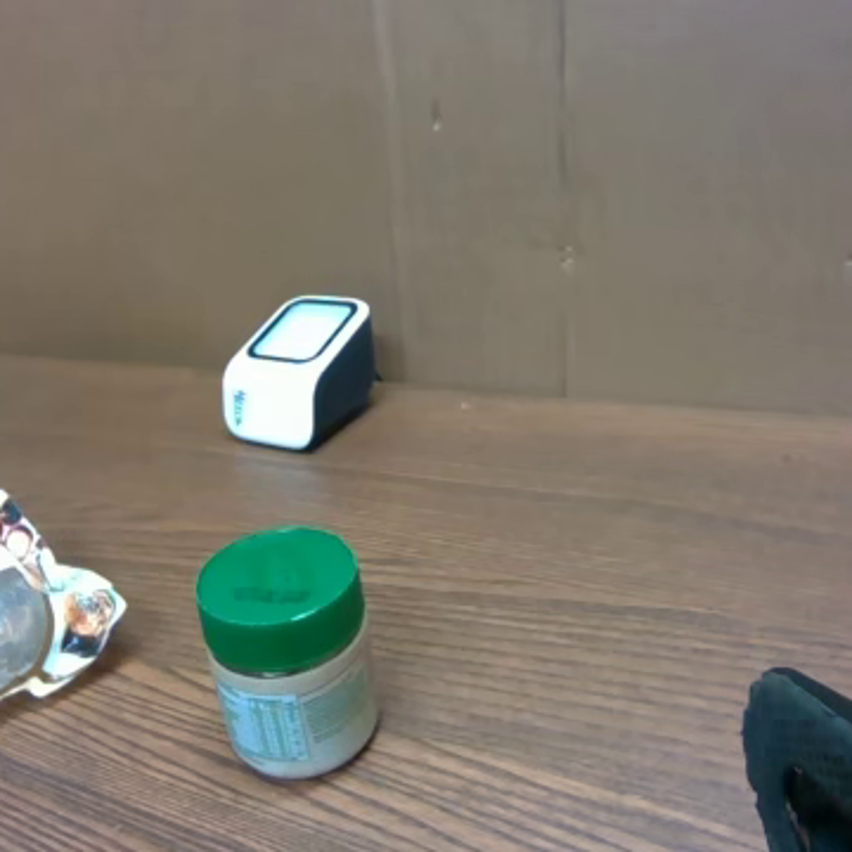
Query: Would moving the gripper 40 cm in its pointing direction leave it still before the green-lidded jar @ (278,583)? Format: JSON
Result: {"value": false}
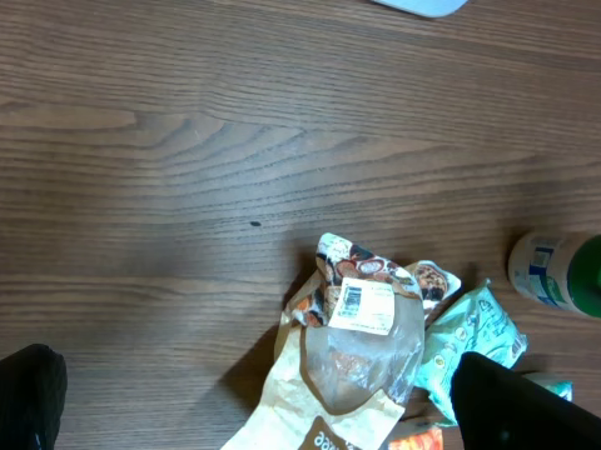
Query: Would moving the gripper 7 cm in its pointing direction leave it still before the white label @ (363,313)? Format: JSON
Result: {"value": true}
